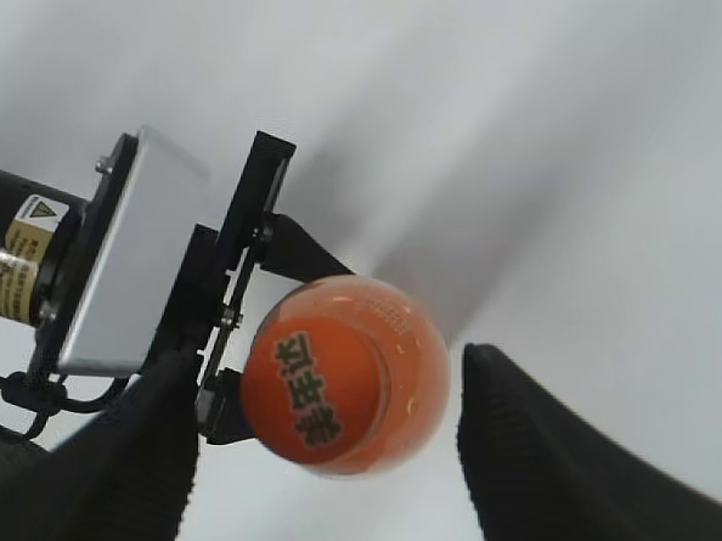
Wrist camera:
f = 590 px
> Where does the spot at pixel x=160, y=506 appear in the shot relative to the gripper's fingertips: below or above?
below
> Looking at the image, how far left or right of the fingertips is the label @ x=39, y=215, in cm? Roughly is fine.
left: 11 cm
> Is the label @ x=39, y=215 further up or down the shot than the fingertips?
up
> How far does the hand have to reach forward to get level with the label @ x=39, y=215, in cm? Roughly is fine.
around 13 cm
